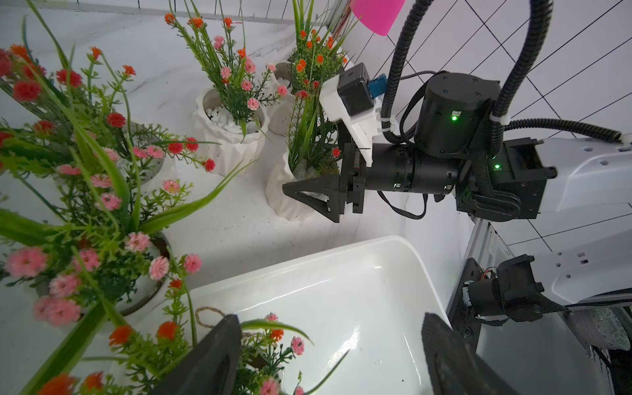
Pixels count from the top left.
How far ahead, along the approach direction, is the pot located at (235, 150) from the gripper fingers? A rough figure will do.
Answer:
Around 20 cm to go.
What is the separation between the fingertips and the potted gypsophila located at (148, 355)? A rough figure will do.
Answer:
It's 10 cm.
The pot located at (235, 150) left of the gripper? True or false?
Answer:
True
